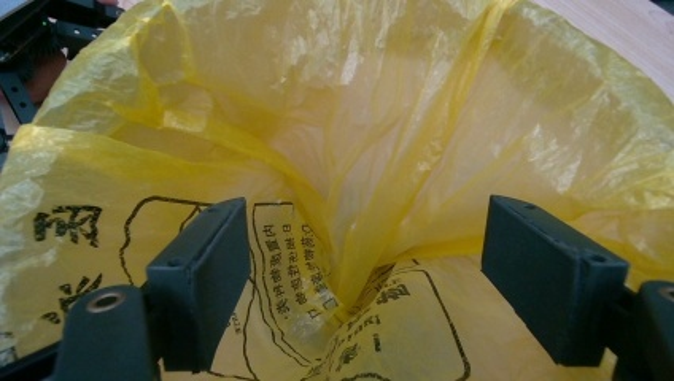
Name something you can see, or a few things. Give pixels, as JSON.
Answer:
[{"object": "yellow film", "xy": [358, 159]}]

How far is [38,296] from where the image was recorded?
0.068 metres

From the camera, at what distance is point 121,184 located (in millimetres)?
96

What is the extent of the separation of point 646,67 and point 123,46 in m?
0.419

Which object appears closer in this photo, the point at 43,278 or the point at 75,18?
the point at 43,278

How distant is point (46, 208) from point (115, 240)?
1.8cm

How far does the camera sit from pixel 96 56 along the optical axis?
3.64 inches

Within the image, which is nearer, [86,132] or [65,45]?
[86,132]

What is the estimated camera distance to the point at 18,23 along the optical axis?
21.9 centimetres

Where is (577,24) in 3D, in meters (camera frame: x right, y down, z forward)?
(0.243, -0.167, 0.345)

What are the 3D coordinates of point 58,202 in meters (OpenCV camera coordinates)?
(-0.066, 0.003, 0.082)

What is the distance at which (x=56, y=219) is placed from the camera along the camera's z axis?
82mm

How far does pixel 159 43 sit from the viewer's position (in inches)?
4.06

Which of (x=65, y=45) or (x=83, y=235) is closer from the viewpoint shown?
(x=83, y=235)

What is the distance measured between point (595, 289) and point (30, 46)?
1.037 ft

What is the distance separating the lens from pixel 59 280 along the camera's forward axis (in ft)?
0.237

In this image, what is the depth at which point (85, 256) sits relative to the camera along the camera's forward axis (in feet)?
0.256
